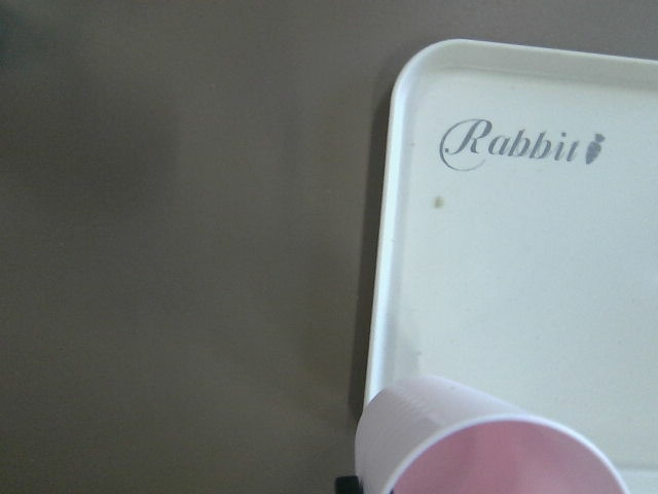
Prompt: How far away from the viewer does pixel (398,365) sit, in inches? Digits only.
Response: 9.5

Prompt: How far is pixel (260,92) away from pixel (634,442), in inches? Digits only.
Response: 10.5

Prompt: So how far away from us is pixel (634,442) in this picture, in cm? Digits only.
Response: 25.1

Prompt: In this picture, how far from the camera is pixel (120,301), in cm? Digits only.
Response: 23.2

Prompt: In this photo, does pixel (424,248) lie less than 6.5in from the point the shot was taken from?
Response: No.

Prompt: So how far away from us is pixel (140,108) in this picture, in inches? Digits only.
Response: 9.1

